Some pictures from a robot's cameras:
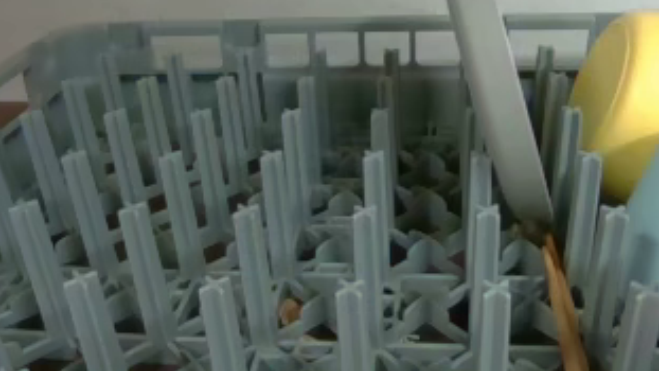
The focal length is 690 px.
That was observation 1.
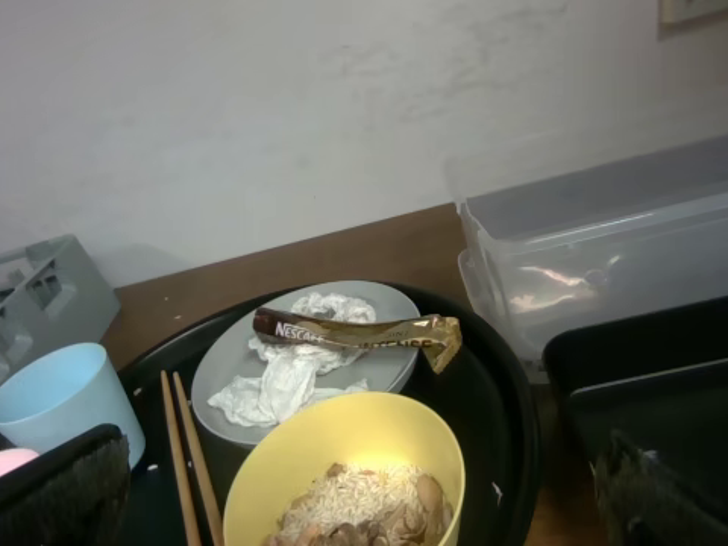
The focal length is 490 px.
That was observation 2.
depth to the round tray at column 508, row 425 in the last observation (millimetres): 297
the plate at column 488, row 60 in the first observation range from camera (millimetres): 309
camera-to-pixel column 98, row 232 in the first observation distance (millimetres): 397
